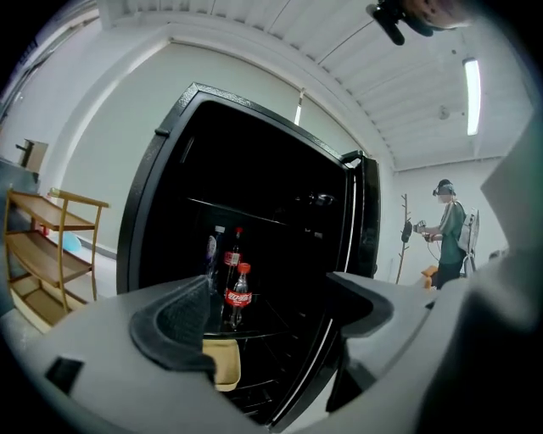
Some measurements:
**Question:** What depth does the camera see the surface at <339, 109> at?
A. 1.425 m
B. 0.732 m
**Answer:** A.

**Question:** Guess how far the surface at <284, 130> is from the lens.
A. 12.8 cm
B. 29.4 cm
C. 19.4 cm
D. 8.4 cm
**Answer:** C.

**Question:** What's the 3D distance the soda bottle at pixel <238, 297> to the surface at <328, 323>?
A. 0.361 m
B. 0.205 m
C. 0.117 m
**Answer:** B.

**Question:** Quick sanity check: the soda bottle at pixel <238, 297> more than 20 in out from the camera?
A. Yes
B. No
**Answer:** B.

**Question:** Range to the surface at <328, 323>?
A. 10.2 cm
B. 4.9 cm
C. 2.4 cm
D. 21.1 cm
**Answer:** D.

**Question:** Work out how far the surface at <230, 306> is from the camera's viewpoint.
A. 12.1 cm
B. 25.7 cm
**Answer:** B.

